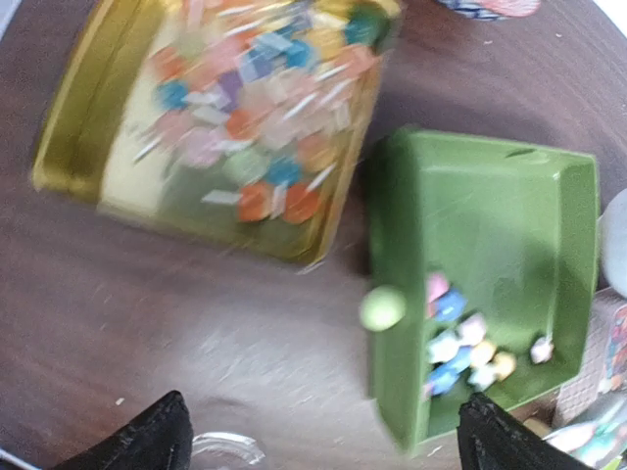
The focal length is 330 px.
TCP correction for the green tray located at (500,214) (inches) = right 5, then up 0
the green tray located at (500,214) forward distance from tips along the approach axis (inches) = 6
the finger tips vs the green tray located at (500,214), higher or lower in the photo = lower
